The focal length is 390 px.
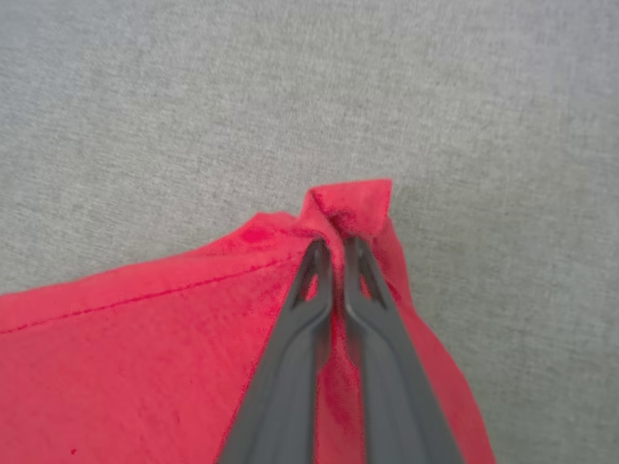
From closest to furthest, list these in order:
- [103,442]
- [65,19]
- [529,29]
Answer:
1. [103,442]
2. [529,29]
3. [65,19]

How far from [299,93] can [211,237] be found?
0.07 m

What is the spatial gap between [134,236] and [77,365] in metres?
0.05

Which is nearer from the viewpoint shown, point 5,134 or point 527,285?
point 527,285

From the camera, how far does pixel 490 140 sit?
6.19 inches

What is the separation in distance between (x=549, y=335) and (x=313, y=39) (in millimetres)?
159

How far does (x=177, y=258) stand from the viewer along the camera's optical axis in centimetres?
16.2

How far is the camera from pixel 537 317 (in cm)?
14.2

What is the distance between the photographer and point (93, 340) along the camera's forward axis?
0.16m

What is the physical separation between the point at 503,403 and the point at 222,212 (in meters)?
0.13

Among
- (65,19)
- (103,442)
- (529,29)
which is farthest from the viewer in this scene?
(65,19)

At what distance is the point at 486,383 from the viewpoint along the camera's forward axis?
5.53 inches

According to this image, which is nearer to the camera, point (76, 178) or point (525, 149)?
point (525, 149)

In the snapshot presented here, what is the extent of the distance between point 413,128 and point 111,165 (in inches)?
5.21

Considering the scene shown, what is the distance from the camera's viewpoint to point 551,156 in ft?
0.50

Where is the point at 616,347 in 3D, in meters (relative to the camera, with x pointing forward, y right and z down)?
(0.137, 0.115, 0.043)

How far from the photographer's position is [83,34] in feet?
0.64

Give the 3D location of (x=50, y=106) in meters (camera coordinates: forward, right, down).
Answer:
(0.186, -0.122, -0.059)

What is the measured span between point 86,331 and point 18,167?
8.4 centimetres

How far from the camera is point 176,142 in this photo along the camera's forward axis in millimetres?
174

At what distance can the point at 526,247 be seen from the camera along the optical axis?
147 mm

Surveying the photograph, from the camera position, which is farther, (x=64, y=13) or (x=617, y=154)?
(x=64, y=13)

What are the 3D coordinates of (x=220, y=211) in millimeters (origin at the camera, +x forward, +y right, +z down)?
(164, -37, -9)
